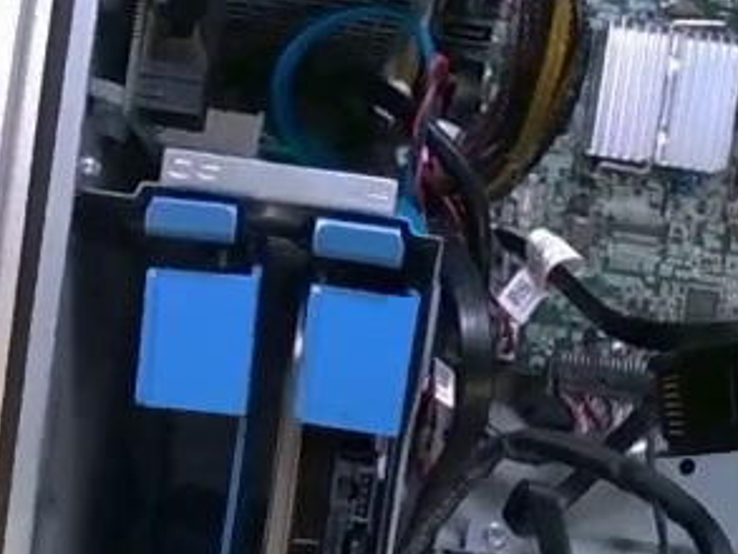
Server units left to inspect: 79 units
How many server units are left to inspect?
There are 79 units left to inspect.
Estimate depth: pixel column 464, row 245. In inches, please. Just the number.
9.6
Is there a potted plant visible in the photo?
No, there is no potted plant visible in the photo.
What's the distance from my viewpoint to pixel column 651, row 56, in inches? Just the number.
13.0
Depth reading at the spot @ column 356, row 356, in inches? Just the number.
7.3
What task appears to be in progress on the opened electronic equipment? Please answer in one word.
Maintenance
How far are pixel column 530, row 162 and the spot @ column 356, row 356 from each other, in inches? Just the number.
4.1
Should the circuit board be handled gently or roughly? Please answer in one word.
Gently
